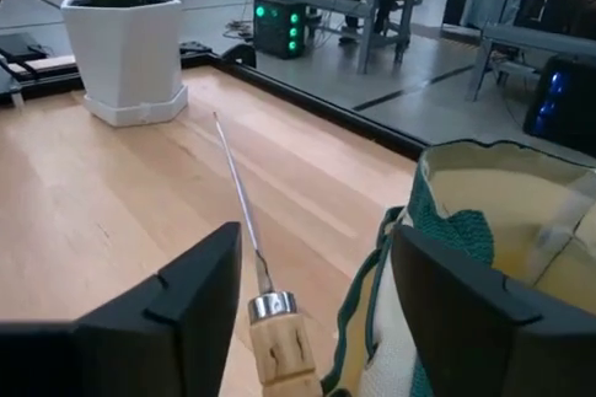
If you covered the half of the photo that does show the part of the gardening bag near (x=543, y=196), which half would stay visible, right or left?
Left
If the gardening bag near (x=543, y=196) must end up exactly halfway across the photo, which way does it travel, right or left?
Left
